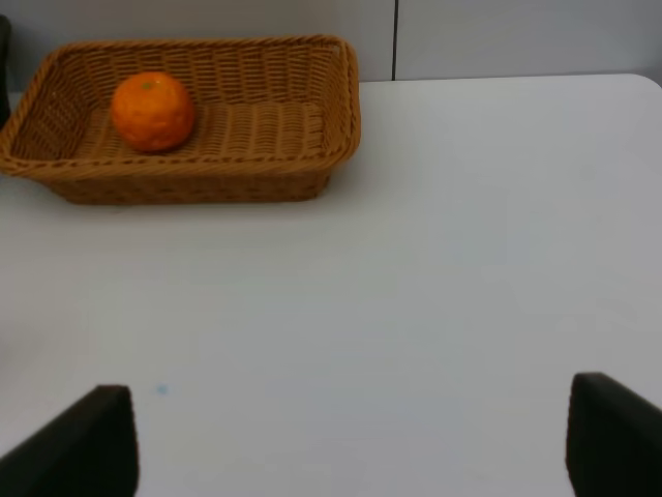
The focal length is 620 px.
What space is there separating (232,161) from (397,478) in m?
0.26

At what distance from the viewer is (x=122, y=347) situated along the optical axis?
1.497 ft

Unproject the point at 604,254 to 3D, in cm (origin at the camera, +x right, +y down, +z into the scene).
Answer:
(21.9, 0.1, 49.9)

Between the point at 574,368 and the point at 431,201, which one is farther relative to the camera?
the point at 431,201

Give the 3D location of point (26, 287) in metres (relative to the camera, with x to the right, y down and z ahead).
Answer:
(-0.240, 0.027, 0.500)

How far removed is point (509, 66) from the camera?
667 millimetres

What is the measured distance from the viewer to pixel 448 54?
0.65 meters

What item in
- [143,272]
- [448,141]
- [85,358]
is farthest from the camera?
[448,141]

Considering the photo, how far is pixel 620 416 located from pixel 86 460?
0.09 m

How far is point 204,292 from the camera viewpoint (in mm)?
488

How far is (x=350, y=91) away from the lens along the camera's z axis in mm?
542

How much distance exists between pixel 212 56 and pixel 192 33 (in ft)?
0.16

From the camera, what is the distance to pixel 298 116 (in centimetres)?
62.7

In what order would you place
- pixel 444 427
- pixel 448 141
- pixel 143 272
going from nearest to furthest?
pixel 444 427 → pixel 143 272 → pixel 448 141

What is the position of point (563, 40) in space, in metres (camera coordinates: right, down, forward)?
(0.240, -0.217, 0.645)

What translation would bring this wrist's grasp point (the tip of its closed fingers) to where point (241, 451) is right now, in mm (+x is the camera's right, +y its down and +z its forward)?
(-60, 95, 278)

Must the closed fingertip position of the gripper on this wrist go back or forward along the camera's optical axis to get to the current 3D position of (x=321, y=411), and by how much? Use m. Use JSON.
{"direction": "forward", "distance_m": 0.295}

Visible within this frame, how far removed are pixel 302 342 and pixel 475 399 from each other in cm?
12.6

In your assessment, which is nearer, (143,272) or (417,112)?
(143,272)

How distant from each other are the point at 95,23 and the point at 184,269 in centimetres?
28.7

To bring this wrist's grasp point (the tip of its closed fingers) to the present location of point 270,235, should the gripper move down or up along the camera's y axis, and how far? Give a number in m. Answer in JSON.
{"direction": "up", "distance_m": 0.045}

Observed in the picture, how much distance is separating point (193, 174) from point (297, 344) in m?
0.15

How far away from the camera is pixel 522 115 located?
630 millimetres

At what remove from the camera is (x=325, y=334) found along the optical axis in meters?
0.46

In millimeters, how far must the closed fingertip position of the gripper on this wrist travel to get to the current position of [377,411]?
304

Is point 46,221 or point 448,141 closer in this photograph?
point 46,221

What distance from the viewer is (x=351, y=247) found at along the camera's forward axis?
0.52 m
